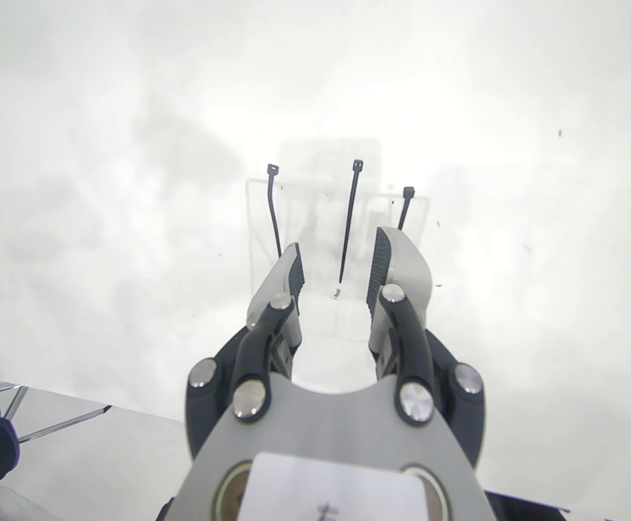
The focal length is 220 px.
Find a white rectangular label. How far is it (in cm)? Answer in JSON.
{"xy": [286, 487], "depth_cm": 4.6}
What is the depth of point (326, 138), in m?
0.14
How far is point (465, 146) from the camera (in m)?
0.13
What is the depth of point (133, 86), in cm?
14.6
